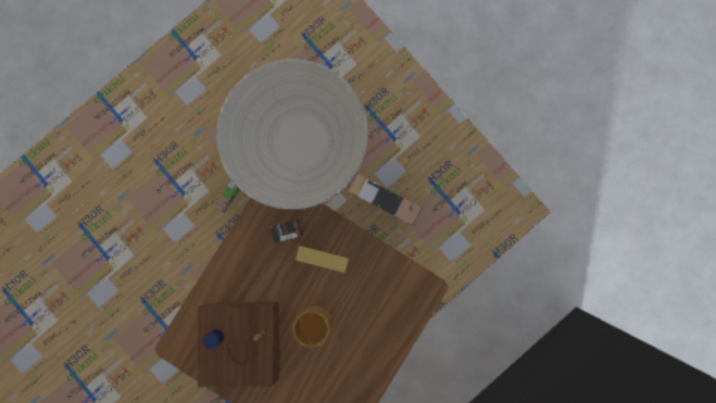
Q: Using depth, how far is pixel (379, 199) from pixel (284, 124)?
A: Roughly 0.285 m.
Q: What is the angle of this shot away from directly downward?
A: Roughly 4 deg.
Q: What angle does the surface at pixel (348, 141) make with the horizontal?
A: Roughly 54 deg.
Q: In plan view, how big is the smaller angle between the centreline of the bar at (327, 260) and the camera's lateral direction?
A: Roughly 14 deg.
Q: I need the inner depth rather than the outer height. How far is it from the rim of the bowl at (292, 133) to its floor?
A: Roughly 0.097 m.
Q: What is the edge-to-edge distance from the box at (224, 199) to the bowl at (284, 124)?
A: Roughly 0.047 m.
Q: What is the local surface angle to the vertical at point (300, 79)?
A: Roughly 33 deg.
